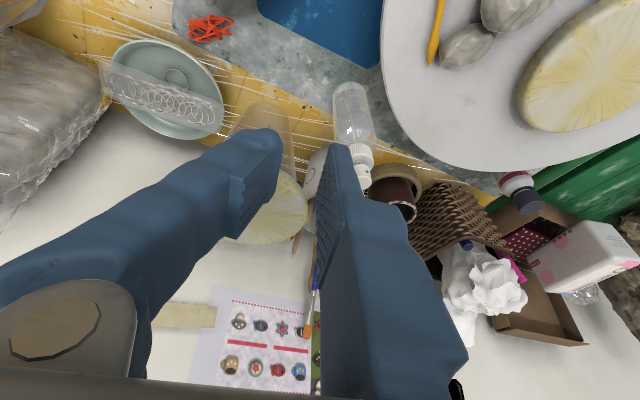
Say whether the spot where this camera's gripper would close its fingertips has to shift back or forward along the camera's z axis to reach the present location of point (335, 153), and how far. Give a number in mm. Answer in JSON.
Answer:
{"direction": "back", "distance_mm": 21}

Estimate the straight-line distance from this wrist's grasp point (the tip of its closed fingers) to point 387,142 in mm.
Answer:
207

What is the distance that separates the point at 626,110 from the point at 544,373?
402mm

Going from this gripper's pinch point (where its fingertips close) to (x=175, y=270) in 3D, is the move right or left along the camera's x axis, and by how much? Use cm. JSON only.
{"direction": "left", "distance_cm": 4.0}

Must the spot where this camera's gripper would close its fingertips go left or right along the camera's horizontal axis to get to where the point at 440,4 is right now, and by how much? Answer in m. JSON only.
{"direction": "right", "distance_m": 0.072}

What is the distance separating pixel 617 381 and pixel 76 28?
0.963 m

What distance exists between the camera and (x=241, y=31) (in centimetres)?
23.7

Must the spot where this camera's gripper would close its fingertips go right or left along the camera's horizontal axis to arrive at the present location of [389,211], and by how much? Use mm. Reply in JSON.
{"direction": "right", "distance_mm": 22}

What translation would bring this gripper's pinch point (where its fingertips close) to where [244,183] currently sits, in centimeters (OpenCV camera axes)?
(-2.6, 1.1, -5.3)

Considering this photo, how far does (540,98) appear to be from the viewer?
196 millimetres

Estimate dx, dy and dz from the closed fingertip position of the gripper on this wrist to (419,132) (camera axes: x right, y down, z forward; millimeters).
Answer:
(87, -43, 93)

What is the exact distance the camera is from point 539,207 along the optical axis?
0.286m

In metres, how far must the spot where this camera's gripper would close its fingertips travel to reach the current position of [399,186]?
0.222

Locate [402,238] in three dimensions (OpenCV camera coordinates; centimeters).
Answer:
(2.4, 1.1, 7.8)

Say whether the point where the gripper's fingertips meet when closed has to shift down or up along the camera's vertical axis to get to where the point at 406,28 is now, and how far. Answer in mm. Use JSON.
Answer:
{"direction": "up", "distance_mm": 96}

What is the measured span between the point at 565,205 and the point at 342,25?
0.476 m

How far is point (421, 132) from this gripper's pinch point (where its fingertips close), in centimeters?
13.6

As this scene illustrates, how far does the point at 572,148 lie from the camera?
0.250 meters

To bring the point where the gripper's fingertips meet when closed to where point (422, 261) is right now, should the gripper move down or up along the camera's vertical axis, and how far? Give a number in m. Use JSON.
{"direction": "down", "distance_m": 0.032}

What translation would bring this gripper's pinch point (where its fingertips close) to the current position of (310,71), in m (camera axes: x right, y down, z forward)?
(-0.010, -0.109, 0.119)
